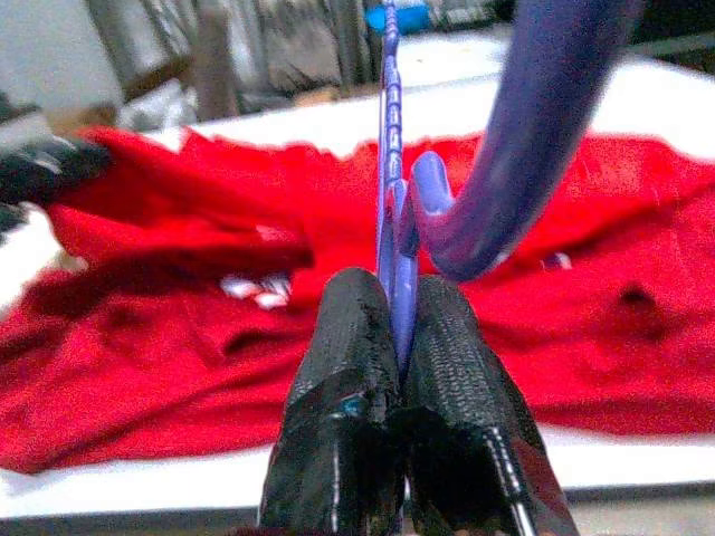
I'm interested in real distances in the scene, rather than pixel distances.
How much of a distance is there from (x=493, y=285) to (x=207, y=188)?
0.185 meters

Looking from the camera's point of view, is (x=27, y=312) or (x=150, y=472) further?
(x=27, y=312)

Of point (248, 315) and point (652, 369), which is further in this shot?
point (248, 315)

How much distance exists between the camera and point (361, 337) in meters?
0.066

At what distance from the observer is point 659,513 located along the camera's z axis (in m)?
0.143

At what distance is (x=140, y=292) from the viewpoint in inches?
10.19

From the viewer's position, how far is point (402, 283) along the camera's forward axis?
80mm

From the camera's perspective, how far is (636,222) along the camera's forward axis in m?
0.249

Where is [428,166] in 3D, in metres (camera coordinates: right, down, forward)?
(0.012, -0.016, 0.072)

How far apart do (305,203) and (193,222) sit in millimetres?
76

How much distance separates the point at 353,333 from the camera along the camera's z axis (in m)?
0.067

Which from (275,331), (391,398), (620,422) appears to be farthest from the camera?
(275,331)

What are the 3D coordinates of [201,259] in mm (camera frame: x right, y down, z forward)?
(-89, -4, 265)

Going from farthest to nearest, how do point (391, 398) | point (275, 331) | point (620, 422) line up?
point (275, 331) > point (620, 422) > point (391, 398)

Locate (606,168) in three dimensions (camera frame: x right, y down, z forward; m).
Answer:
(0.166, -0.065, 0.293)

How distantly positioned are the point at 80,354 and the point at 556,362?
222 mm

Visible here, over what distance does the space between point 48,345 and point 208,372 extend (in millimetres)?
96

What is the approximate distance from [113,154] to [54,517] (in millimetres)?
197

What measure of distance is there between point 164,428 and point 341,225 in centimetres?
14.1

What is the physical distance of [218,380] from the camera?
198 millimetres

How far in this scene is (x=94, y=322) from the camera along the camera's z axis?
24.2cm

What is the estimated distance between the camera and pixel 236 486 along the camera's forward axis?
0.170 metres

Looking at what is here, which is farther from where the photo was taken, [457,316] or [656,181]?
[656,181]
